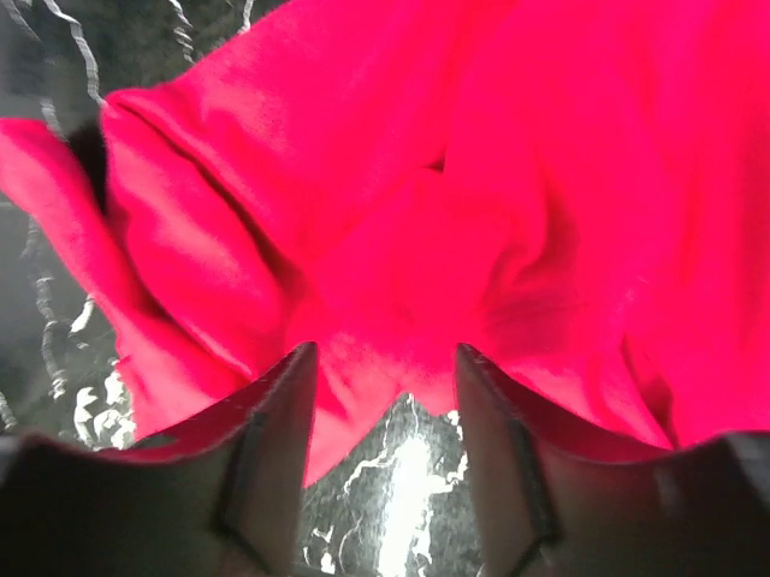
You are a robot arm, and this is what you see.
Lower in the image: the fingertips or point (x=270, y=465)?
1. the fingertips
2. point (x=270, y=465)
2
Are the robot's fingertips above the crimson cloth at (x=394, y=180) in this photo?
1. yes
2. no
2
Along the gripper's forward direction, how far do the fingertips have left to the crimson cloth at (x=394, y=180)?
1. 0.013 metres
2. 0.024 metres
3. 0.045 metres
3
